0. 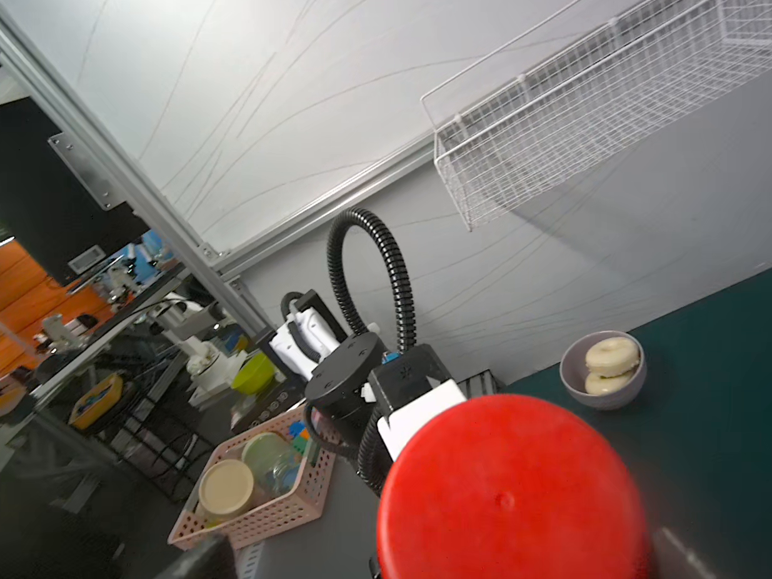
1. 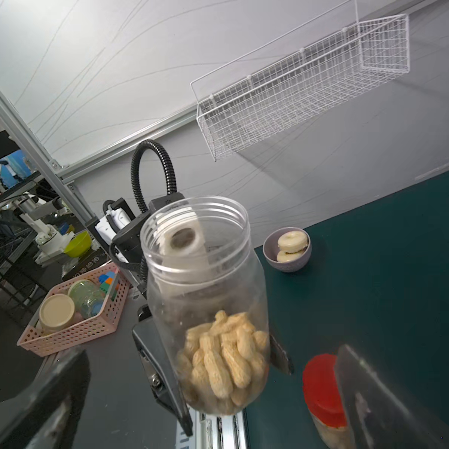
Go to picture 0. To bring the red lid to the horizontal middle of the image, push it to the left.
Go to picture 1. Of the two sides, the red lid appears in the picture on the right.
